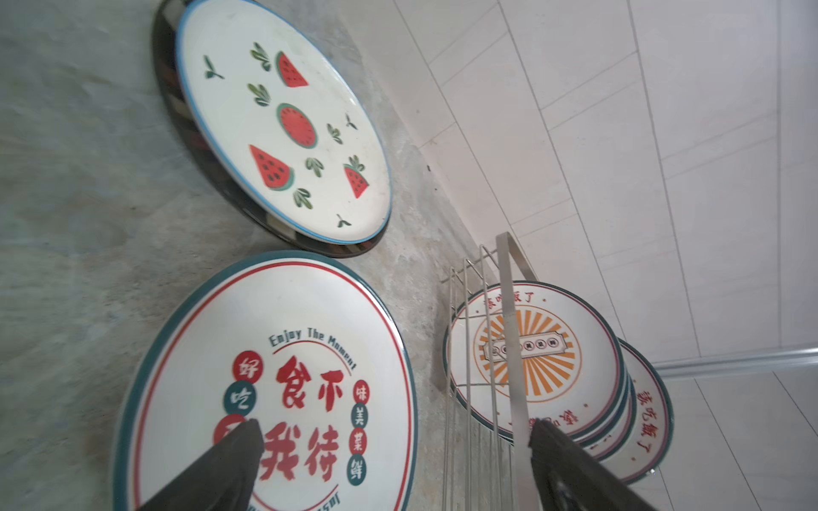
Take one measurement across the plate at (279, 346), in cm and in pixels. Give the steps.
Real size ≈ 19.2 cm
Opposite edges: (134, 380), (412, 380)
Size in the image = 412 - 134 = 278 px
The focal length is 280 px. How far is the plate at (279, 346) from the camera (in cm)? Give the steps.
Depth = focal length × real size / size in the image = 280 × 19.2 / 278 = 19.3 cm
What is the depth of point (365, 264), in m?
0.303
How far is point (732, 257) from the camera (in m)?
0.551
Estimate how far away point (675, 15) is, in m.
0.375
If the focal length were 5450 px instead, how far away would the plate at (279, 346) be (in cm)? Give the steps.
Depth = focal length × real size / size in the image = 5450 × 19.2 / 278 = 376.4 cm
